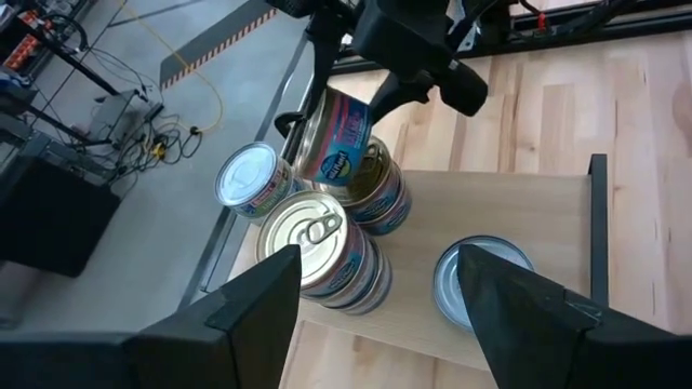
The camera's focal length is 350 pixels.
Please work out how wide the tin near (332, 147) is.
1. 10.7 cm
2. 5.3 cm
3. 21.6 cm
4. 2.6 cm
2

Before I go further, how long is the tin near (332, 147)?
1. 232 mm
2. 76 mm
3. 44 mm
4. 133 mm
2

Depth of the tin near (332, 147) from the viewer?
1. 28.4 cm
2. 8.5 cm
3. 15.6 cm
1

